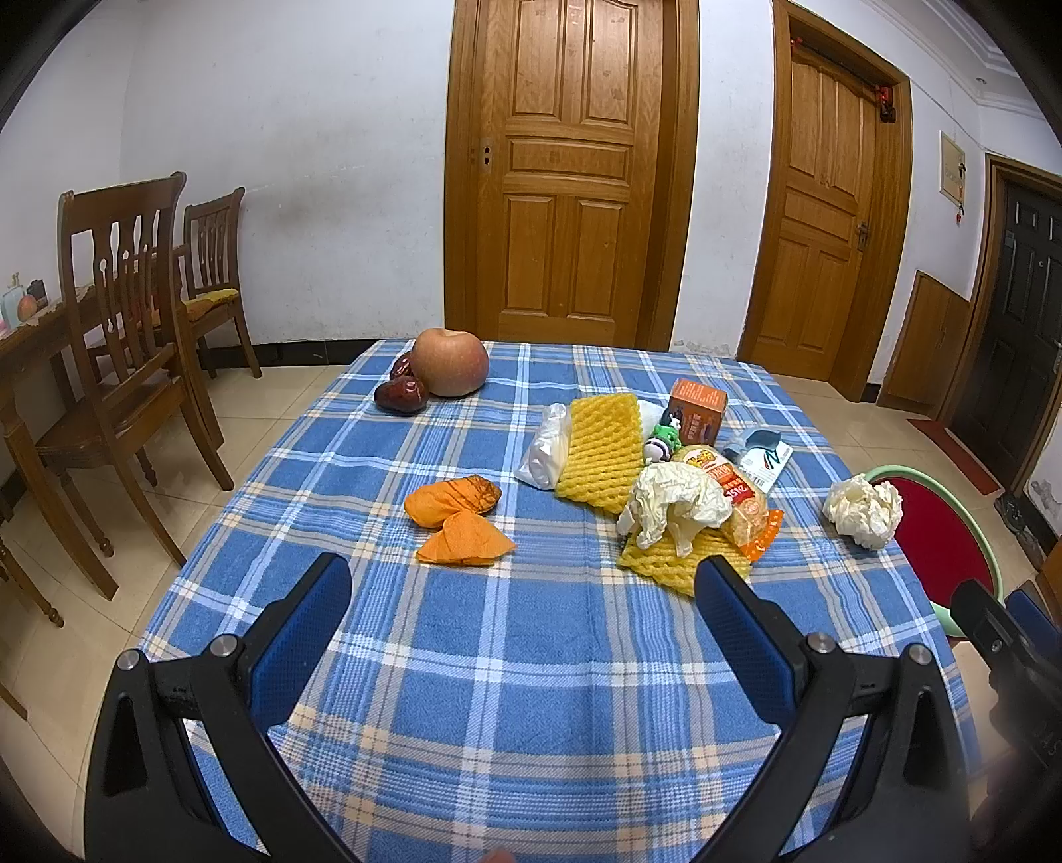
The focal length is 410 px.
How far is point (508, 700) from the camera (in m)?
0.162
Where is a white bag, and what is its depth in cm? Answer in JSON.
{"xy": [539, 469], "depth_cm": 28.4}
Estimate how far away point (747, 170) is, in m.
1.233
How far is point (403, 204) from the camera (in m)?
1.375
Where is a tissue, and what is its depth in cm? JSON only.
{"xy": [864, 510], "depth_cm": 22.1}
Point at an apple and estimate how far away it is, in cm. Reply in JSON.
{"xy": [448, 360], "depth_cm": 36.5}
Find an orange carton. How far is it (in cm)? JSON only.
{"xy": [702, 405], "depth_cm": 31.7}
